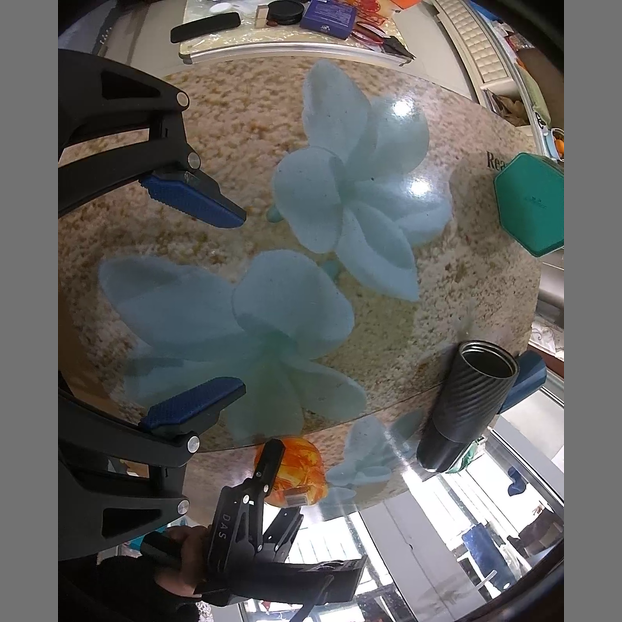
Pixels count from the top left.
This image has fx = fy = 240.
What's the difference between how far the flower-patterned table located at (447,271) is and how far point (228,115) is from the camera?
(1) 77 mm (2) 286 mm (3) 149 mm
1

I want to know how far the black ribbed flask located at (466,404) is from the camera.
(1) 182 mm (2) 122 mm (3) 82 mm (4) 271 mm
1

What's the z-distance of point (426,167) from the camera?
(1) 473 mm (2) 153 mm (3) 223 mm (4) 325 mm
2

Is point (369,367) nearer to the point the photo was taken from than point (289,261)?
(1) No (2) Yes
1

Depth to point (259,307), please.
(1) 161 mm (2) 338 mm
1

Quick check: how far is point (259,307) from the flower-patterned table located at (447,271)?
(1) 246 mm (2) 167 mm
2

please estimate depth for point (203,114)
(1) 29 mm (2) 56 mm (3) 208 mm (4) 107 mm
4

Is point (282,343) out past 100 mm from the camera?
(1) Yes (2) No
1

